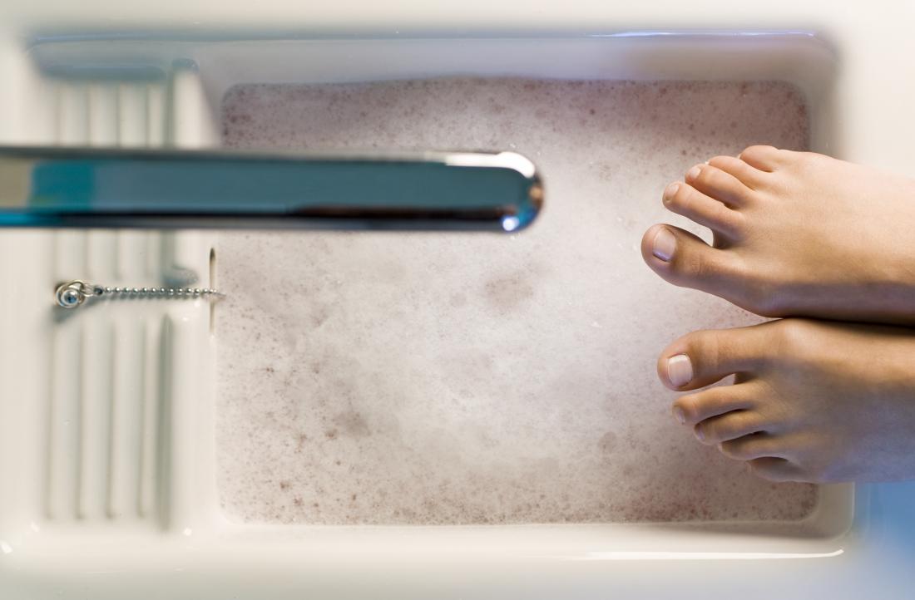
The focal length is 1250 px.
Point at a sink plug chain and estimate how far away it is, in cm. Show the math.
Pixel: (92, 290)
Endpoints: (56, 293), (225, 296)
Size in the image = √((225 − 56)² + (296 − 293)²) = 169 px
Actual size ≈ 10.0 cm
Depth = focal length × actual size ÷ size in the image = 1250 × 10.0 ÷ 169 = 74.0 cm
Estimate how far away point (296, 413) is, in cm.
78.6
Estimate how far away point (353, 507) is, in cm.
78.3
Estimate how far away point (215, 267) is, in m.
0.786
